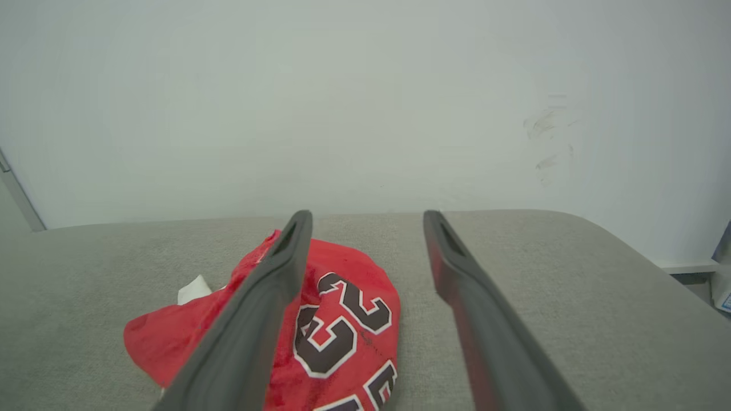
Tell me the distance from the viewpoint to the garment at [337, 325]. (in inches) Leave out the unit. 8.2
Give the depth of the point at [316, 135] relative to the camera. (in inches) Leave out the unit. 24.8
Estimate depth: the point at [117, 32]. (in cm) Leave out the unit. 56.7
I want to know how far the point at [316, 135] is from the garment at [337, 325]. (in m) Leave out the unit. 0.497
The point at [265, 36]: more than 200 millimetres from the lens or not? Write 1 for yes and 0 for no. 1
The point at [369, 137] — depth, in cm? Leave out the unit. 62.5
